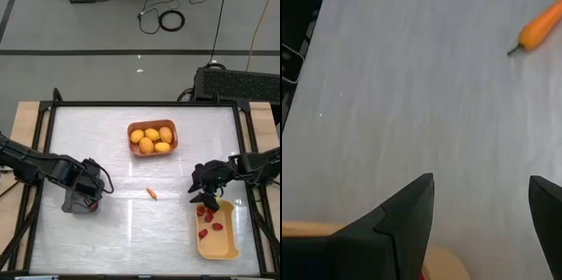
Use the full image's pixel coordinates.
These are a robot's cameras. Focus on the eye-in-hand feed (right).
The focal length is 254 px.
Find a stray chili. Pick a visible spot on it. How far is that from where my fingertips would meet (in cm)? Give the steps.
Where the fingertips would meet: at (484, 184), depth ≈ 10.9 cm
Stray chili: at (545, 24), depth ≈ 19.4 cm
Ahead = object depth − fingertip depth = 19.4 − 10.9 = 8.5 cm
Right of the fingertips ≈ 5.6 cm
Down from the fingertips ≈ -10.9 cm
Total distance = √(ahead² + right² + down²) = √(8.5² + 5.6² + (-10.9)²) = 14.9 cm
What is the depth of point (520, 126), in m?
0.187
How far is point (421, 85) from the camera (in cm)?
23.8
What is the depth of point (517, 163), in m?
0.178
